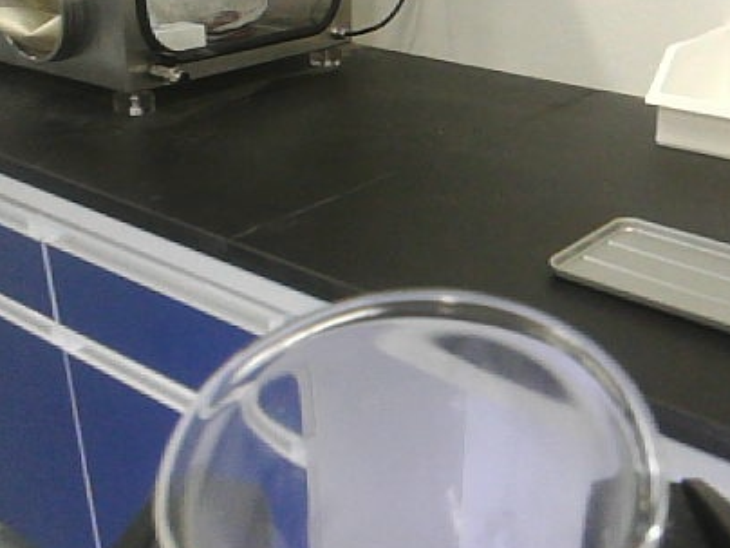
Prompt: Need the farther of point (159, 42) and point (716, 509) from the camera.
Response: point (159, 42)

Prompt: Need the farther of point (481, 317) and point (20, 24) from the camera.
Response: point (20, 24)

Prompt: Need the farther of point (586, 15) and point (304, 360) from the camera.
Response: point (586, 15)

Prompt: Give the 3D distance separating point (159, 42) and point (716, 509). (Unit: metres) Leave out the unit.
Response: 1.172

